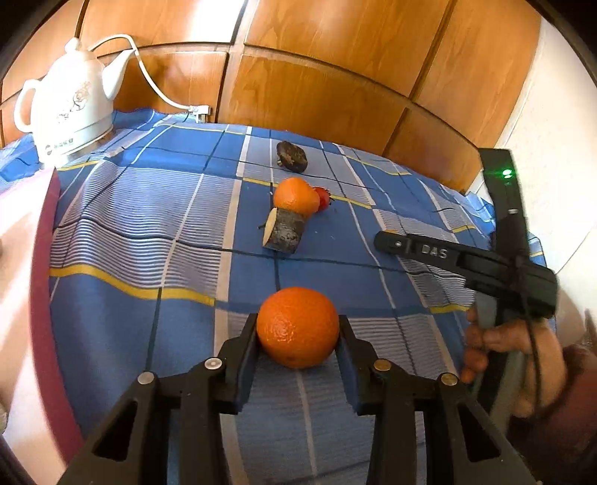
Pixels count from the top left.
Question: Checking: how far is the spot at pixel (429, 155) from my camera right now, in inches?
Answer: 19.3 inches

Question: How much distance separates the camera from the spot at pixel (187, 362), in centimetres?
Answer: 10.0 centimetres

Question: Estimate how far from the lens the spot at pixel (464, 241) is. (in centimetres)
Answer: 31.5 centimetres

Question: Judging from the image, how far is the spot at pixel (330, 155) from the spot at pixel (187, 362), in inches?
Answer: 14.6 inches

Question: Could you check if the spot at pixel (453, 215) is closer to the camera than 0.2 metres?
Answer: nope

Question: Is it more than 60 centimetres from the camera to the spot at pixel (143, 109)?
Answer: nope

